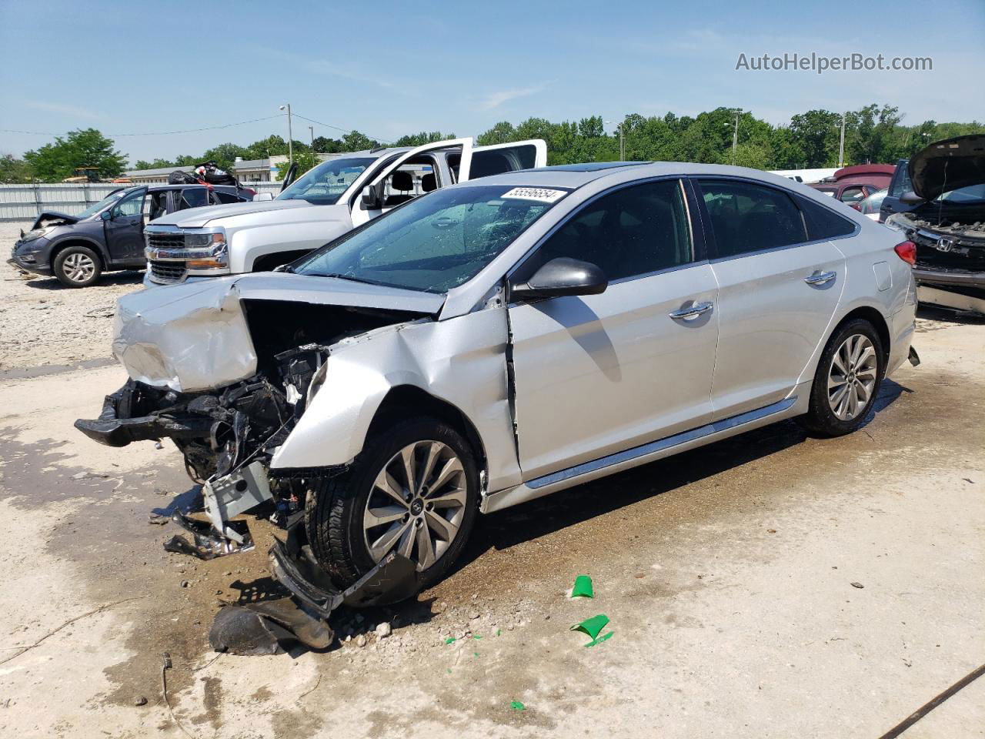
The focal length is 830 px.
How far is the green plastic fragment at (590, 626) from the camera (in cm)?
339.3
